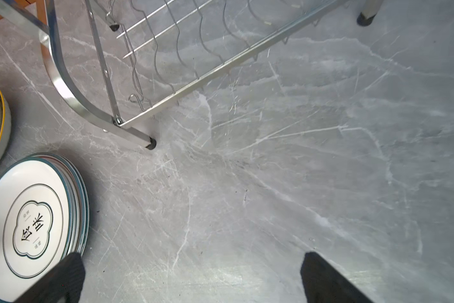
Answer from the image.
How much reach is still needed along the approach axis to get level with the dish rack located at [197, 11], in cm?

around 33.7 cm

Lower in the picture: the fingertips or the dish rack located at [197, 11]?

the fingertips

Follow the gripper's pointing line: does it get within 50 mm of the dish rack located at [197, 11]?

no

